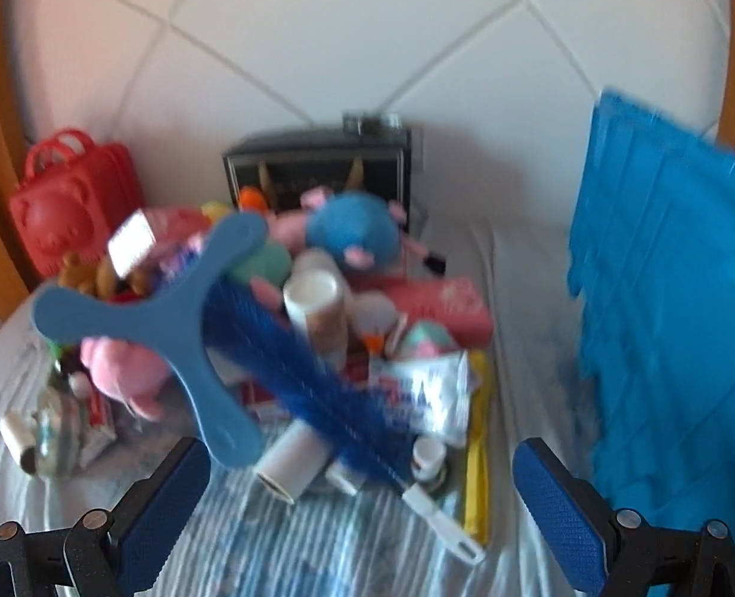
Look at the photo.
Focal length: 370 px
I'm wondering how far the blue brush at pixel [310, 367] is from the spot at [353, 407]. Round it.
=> 5 cm or so.
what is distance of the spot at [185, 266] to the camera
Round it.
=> I'd say 31 cm.
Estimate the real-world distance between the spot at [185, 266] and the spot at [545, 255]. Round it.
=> 52 cm
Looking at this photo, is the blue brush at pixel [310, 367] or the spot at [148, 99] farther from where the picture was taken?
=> That would be the spot at [148, 99].
